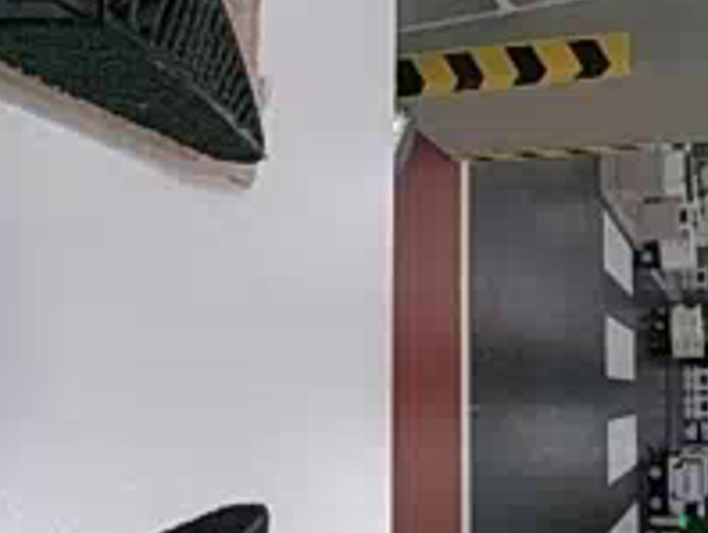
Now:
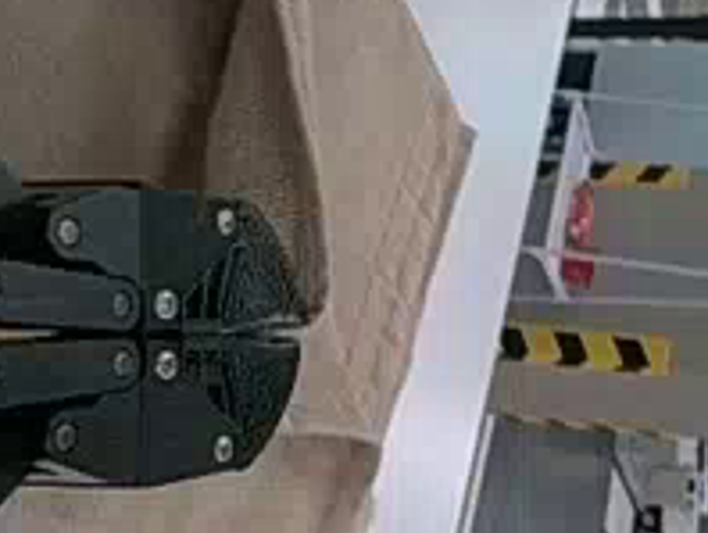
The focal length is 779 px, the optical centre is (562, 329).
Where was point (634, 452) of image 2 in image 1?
[621, 189]
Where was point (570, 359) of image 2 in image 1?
[528, 76]
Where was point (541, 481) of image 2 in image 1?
[531, 226]
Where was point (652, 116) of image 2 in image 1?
out of view
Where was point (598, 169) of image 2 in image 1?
out of view
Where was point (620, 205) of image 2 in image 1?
out of view
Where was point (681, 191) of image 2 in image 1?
out of view
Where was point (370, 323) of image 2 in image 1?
out of view
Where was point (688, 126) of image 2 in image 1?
out of view
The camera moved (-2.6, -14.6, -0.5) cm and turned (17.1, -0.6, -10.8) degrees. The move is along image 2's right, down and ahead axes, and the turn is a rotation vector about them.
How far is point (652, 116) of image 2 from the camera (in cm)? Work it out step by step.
In image 1: out of view, so can't triangulate
Depth by eye ≈ 271.2 cm
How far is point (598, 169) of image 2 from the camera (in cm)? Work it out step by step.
In image 1: out of view, so can't triangulate
Depth by eye ≈ 261.7 cm
